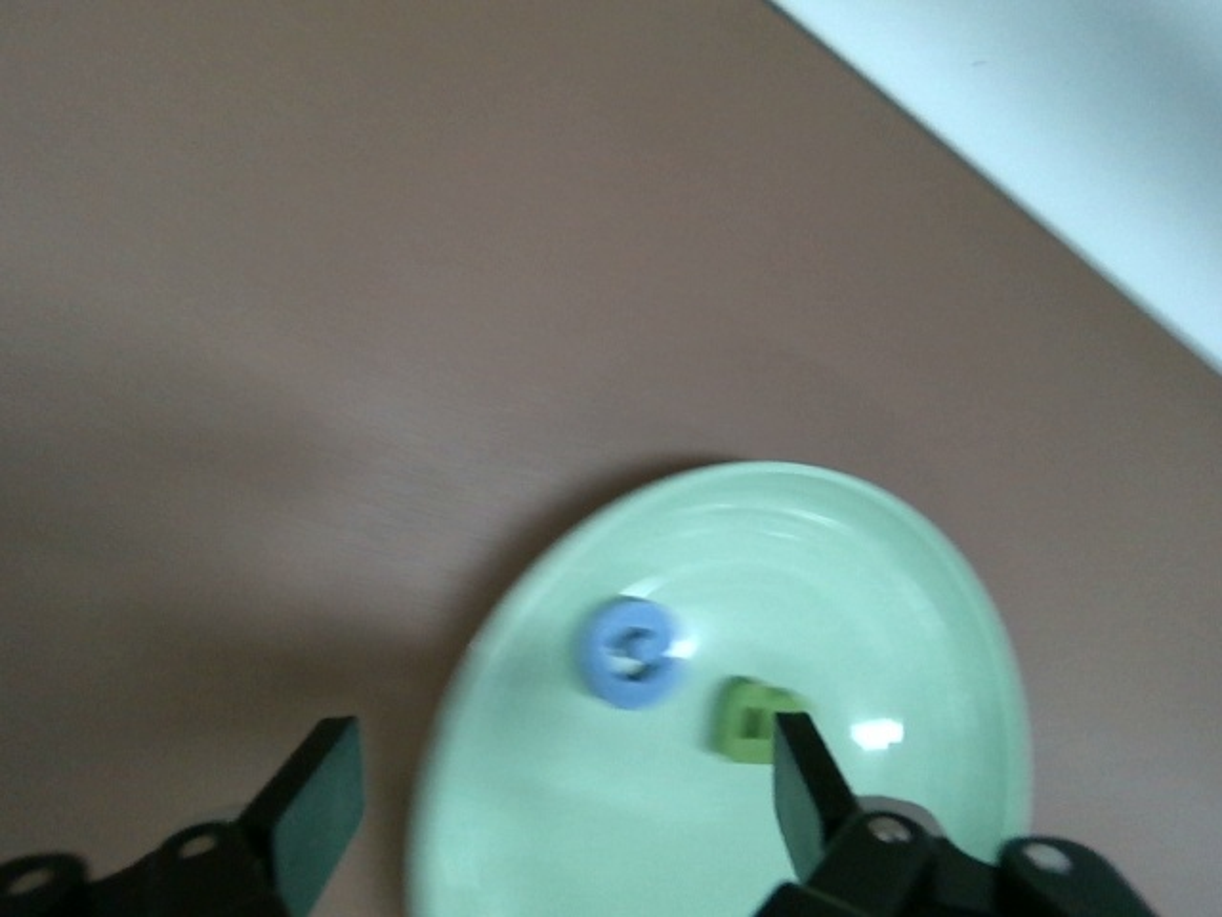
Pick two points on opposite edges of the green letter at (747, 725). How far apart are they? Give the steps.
True span ≈ 2.5 cm
Edge pixels: (729, 757), (771, 686)
Span in pixels = sqrt((771 - 729)^2 + (757 - 686)^2) = 82 px
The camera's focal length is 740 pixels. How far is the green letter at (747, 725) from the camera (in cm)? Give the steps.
Distance = focal length * true span / span in pixels = 740 * 2.5 / 82 = 22.6 cm
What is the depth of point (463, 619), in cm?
20.2
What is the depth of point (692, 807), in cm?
22.0
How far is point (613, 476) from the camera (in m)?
0.221
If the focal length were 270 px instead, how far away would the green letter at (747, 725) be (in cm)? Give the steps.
Distance = focal length * true span / span in pixels = 270 * 2.5 / 82 = 8.2 cm
